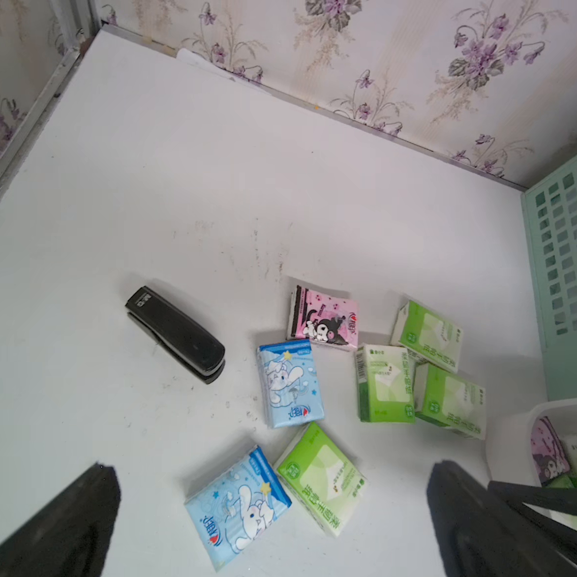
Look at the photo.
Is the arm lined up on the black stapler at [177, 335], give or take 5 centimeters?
no

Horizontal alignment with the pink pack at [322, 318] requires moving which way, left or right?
right

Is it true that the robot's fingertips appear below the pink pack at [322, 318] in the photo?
yes

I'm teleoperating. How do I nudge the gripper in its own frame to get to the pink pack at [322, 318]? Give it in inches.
1.9 inches right / 3.7 inches down / 9.3 inches forward

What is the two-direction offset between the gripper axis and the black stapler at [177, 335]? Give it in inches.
3.4 inches left / 3.1 inches down

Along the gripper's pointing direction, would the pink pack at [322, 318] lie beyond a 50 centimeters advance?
no

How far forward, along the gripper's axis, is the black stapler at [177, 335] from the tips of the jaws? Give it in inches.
7.2 inches

